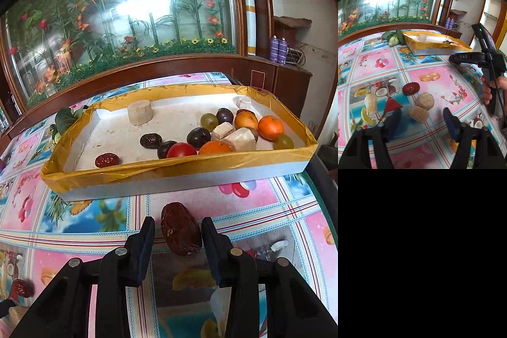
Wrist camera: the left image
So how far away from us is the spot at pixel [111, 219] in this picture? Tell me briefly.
It's roughly 14.0 centimeters from the lens.
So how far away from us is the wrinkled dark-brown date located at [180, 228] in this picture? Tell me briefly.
It's roughly 10.1 centimeters from the lens.
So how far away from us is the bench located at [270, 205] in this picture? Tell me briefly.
It's roughly 12.4 centimeters from the lens.
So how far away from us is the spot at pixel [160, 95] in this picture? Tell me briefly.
It's roughly 25.0 centimeters from the lens.
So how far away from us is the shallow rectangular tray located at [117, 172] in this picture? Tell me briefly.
It's roughly 11.6 centimeters from the lens.
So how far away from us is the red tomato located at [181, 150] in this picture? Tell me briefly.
It's roughly 14.4 centimeters from the lens.
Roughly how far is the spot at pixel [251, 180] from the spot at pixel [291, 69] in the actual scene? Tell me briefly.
Straight line: 121.9 centimeters.
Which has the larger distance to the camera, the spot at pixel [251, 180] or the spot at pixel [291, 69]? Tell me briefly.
The spot at pixel [291, 69] is deeper.
